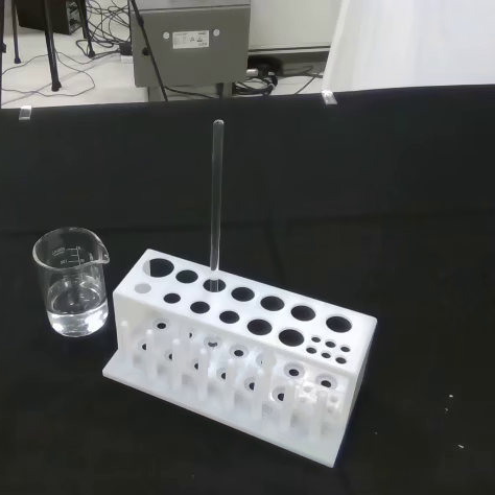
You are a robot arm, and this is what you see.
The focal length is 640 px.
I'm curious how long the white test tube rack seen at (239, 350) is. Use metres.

approx. 0.229 m

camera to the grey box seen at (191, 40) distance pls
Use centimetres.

approx. 245.4 cm

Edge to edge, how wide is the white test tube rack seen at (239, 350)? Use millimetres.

approx. 132 mm

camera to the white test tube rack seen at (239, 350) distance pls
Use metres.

approx. 0.558 m

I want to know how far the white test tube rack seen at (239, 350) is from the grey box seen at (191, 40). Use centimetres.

approx. 209.9 cm

